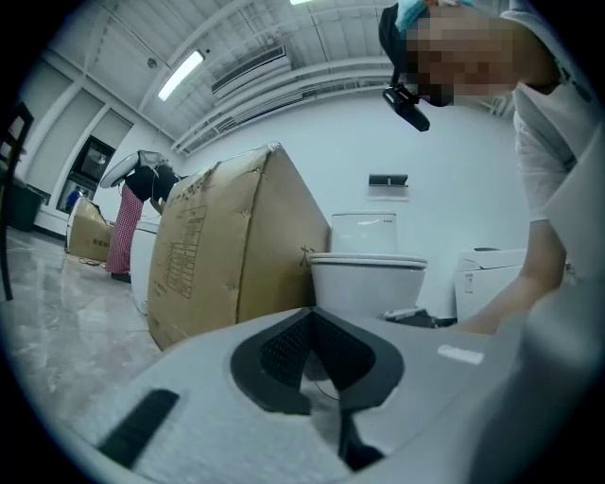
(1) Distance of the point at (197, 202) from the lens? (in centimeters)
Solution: The point at (197, 202) sits about 30.5 cm away.
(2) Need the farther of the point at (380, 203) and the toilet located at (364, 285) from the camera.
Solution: The point at (380, 203).
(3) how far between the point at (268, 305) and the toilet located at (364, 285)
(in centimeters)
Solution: ~21.6 cm
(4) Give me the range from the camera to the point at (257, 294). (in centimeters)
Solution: That's 26.0 cm.
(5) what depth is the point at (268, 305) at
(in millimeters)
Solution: Roughly 290 mm from the viewpoint.
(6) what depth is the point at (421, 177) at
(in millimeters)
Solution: Somewhere near 933 mm.
